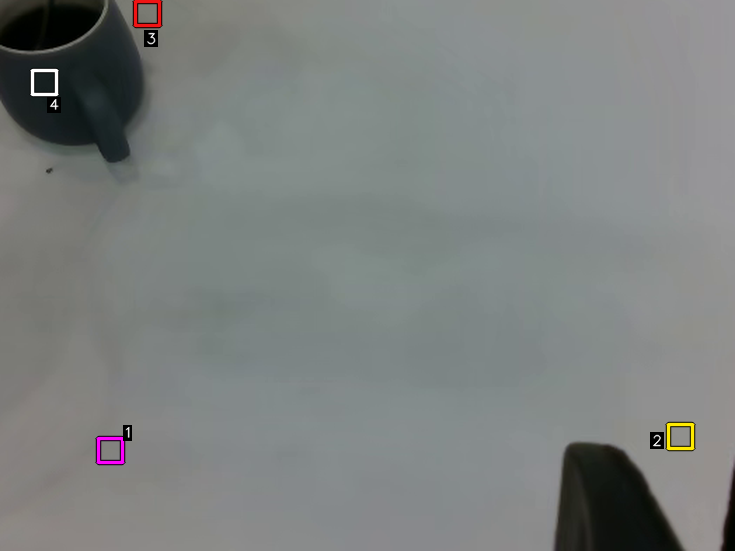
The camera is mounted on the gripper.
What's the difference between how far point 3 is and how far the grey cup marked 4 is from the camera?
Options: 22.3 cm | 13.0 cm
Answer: 13.0 cm
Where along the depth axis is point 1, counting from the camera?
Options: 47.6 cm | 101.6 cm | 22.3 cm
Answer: 47.6 cm
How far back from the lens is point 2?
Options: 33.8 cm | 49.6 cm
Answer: 49.6 cm
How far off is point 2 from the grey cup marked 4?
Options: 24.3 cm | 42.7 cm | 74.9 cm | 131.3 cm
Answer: 42.7 cm
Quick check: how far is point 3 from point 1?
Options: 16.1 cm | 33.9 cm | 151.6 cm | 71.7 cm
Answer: 33.9 cm
